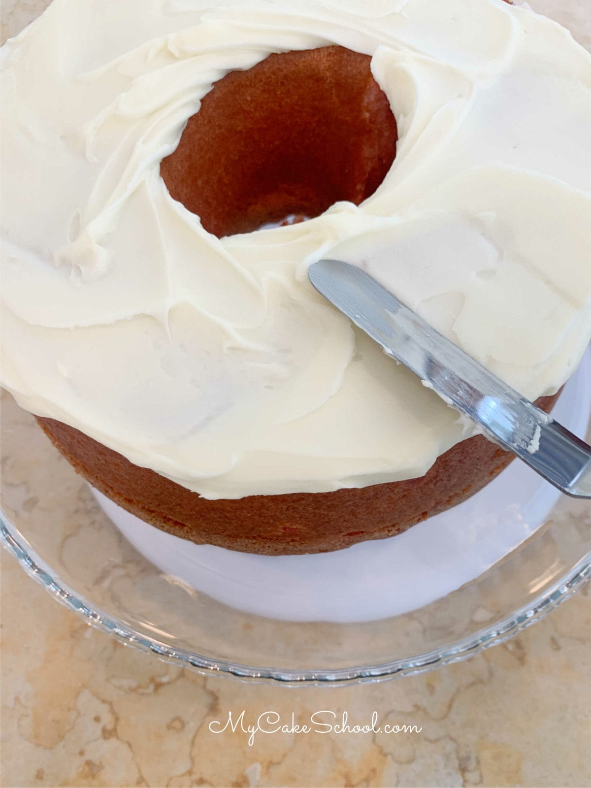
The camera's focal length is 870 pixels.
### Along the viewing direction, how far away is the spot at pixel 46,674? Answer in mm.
It's about 361 mm away.

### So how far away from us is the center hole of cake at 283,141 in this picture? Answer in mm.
Maybe 346 mm.

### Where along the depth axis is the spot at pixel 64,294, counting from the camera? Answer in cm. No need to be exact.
That's 28 cm.

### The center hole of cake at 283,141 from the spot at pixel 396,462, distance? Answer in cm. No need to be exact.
It comes to 15 cm.

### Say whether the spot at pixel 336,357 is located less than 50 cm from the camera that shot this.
Yes

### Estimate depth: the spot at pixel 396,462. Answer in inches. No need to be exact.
The depth is 10 in.

